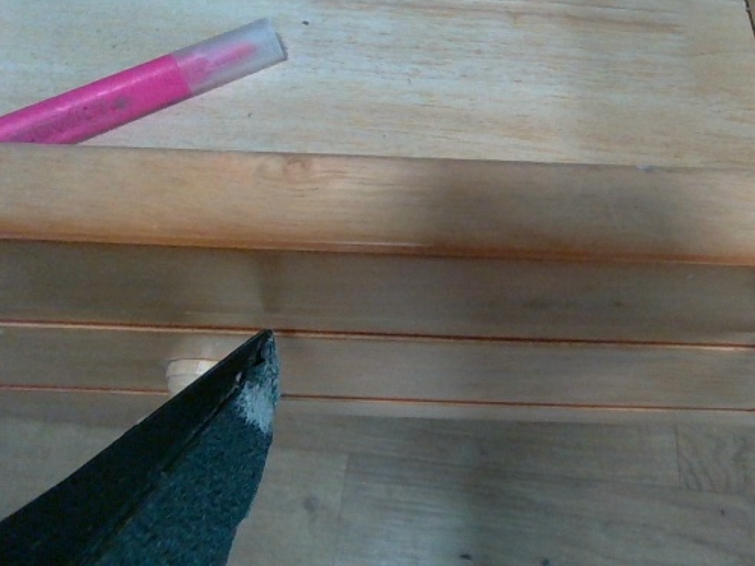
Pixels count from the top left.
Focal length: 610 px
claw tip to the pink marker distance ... 0.17 m
